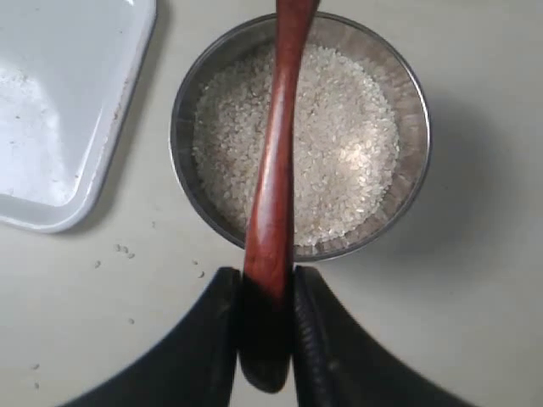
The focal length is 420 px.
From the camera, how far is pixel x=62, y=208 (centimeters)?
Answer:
Approx. 28.2 cm.
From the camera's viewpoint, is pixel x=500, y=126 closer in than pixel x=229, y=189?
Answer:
No.
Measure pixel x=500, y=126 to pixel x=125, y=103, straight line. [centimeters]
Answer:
Approx. 25.5 cm.
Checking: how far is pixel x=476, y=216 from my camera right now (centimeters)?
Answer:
Approx. 27.4 cm.
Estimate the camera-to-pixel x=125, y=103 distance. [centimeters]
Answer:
Approx. 29.0 cm.
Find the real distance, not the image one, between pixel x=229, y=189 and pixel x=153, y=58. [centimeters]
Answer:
Approx. 12.8 cm.
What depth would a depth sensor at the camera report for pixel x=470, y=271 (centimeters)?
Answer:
Approx. 26.8 cm.
